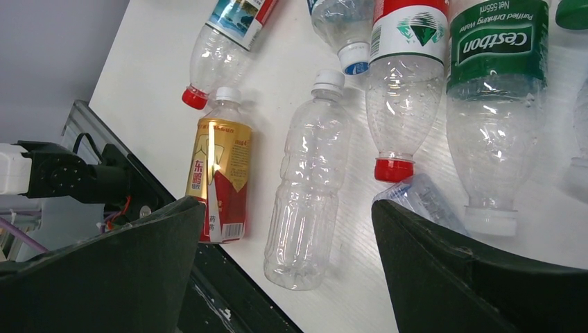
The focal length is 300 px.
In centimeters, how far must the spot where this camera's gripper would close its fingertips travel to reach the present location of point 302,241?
13.5

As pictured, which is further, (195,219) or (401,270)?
(195,219)

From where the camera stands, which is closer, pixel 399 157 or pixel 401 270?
pixel 401 270

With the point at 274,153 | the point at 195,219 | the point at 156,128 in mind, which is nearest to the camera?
the point at 195,219

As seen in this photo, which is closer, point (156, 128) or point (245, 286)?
point (245, 286)

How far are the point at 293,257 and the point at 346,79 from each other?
0.639ft

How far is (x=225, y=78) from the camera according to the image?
0.40m

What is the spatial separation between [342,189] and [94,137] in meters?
0.54

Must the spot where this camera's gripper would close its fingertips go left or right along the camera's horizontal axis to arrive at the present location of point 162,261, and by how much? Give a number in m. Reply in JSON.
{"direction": "left", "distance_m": 0.043}

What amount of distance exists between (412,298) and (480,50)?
19.1 centimetres

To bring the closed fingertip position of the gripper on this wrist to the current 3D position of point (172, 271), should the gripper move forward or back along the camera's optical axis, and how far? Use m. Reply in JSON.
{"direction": "back", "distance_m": 0.037}

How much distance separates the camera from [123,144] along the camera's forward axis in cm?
54.9

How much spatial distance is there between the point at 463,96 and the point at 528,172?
7.2 cm

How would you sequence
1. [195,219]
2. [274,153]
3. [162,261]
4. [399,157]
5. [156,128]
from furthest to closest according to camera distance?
1. [156,128]
2. [274,153]
3. [399,157]
4. [195,219]
5. [162,261]

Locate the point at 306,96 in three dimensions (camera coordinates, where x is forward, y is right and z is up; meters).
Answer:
(0.352, 0.018, 0.080)

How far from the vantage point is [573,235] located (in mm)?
218

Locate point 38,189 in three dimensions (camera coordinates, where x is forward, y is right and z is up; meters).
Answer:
(0.390, -0.334, -0.031)

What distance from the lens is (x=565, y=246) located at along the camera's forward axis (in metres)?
0.22

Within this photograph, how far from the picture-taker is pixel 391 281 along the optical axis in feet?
0.40

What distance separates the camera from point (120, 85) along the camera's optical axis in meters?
0.57

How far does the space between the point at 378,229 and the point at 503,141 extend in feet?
0.46

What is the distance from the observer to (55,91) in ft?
2.06

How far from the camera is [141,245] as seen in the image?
3.54 inches

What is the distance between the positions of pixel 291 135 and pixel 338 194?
0.08 metres

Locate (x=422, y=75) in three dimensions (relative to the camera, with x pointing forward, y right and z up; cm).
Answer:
(23.9, 10.5, 7.2)

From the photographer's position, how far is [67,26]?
57.7 cm

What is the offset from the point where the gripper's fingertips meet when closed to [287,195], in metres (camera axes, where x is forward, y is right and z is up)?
(0.133, -0.002, -0.010)
